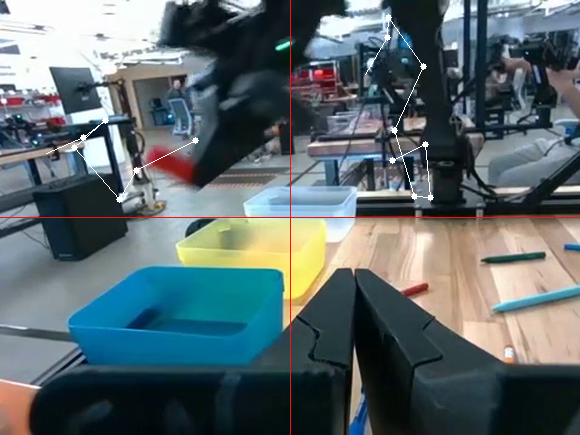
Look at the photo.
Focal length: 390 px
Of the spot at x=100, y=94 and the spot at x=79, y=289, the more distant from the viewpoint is the spot at x=100, y=94.
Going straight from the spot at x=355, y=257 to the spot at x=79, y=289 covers two hundred fifty-nine centimetres.
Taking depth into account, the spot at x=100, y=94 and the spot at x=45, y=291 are two hundred thirty centimetres apart.
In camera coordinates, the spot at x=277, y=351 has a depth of six centimetres.
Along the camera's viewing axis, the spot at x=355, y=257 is fifty-nine centimetres out.
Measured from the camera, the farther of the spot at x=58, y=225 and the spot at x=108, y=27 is the spot at x=108, y=27.
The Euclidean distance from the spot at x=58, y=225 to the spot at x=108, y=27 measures two hundred fifty-six centimetres.
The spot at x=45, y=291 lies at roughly two hundred seventy centimetres from the camera.
